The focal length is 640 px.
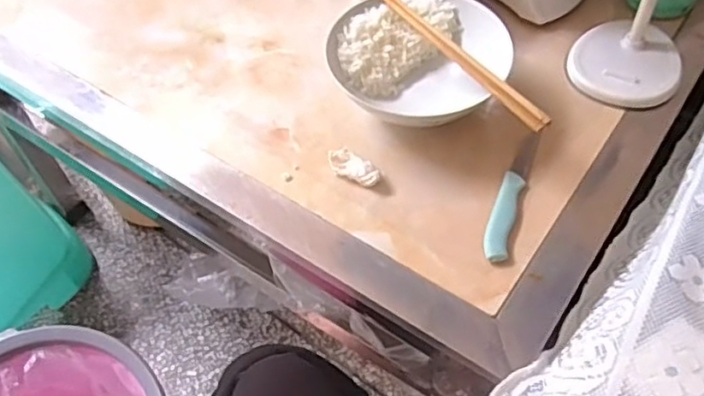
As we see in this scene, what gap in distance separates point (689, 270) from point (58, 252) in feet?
3.063

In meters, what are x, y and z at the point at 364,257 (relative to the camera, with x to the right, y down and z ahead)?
(0.010, 0.047, 0.491)

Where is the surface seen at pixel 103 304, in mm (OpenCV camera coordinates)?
(-417, 180, 1067)

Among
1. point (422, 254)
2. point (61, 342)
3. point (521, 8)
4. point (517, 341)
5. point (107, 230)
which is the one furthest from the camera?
point (107, 230)

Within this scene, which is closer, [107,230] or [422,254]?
[422,254]

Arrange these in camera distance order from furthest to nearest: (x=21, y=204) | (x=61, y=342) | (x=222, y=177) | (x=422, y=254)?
(x=21, y=204)
(x=61, y=342)
(x=222, y=177)
(x=422, y=254)

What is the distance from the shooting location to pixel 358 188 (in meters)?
0.530

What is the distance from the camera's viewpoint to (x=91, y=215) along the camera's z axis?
1.178 meters

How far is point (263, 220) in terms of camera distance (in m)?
0.516

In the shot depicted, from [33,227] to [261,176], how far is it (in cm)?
62.4

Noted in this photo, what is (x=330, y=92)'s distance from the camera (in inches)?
23.34

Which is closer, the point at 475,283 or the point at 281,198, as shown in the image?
the point at 475,283

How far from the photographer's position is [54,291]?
3.446ft

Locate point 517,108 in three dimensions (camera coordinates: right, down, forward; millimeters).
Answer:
(126, -68, 489)

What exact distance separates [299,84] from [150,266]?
2.056 feet

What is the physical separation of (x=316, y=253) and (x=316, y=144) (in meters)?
0.110

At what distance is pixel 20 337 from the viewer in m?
0.705

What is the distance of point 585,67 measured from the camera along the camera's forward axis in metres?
0.586

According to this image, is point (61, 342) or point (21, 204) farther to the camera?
point (21, 204)

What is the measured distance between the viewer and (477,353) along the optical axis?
44.2 cm

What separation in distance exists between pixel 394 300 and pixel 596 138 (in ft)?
0.779

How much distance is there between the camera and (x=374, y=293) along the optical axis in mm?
474

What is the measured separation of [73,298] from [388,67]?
2.508ft
